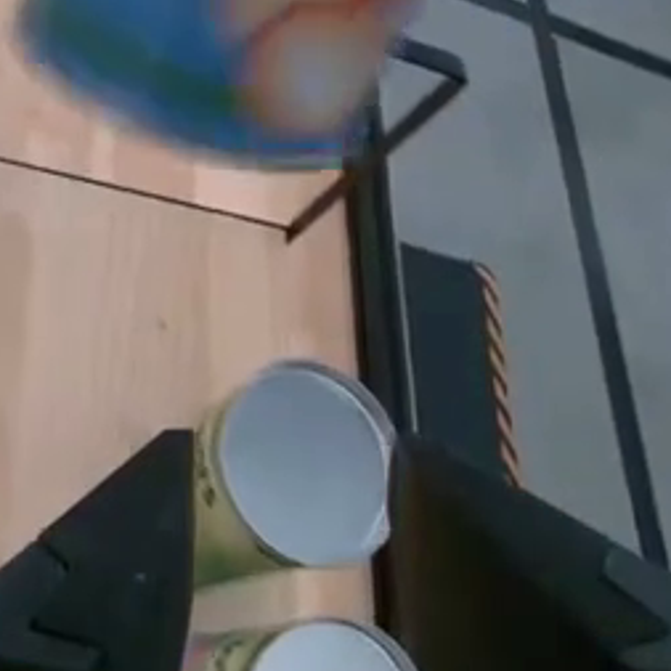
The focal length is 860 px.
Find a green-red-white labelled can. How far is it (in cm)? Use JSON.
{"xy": [295, 444], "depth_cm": 28.4}
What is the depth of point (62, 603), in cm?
6.2
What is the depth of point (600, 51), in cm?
219.4
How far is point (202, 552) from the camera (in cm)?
30.0
